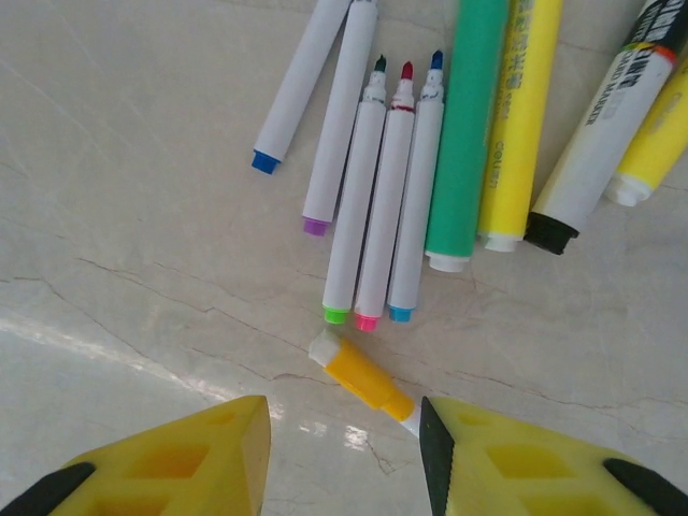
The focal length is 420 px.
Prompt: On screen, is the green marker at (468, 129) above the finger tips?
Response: yes

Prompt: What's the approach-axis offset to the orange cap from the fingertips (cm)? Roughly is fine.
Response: 5

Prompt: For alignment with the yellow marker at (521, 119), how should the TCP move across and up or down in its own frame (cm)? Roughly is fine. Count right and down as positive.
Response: 5, -5

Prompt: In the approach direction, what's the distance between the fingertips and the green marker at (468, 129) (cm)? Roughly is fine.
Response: 6

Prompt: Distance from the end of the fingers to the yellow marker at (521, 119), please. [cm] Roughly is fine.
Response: 10

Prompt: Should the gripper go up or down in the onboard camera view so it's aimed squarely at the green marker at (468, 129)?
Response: up

